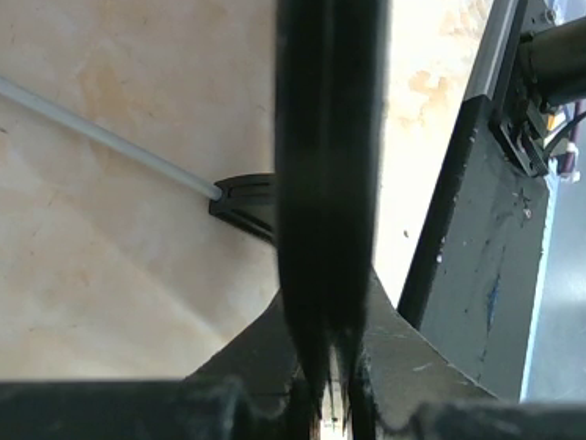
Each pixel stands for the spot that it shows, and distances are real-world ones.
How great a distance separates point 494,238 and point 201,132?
0.795 ft

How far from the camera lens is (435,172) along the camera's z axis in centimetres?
36.6

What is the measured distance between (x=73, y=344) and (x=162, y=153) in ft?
0.236

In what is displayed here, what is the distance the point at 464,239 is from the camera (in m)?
0.375

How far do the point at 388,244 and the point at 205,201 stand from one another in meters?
0.121

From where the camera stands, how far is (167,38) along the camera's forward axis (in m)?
0.228

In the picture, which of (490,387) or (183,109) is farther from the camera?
(490,387)

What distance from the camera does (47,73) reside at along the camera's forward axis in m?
0.191

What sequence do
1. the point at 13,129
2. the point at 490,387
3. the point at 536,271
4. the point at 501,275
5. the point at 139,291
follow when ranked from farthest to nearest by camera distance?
the point at 536,271 > the point at 501,275 > the point at 490,387 > the point at 139,291 > the point at 13,129

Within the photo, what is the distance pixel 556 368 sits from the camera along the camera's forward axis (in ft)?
1.478

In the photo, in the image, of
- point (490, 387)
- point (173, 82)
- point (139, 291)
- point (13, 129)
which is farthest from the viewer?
point (490, 387)

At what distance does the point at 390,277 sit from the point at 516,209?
0.546 feet

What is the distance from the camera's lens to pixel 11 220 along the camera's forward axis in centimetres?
17.8

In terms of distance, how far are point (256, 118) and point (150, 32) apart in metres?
0.057

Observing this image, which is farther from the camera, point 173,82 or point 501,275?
point 501,275

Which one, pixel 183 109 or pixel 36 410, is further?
pixel 183 109

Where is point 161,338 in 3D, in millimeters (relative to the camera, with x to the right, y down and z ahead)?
(-44, 39, 209)

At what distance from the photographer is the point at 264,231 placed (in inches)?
9.66

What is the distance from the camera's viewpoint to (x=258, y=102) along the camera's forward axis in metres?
0.260

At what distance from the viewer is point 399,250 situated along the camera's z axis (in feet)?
1.063

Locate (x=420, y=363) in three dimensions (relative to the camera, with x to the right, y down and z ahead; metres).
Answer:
(0.019, 0.021, 0.090)

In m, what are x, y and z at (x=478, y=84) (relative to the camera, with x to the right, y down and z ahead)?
(0.136, -0.099, 0.438)

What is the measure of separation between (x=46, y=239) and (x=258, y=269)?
86 millimetres
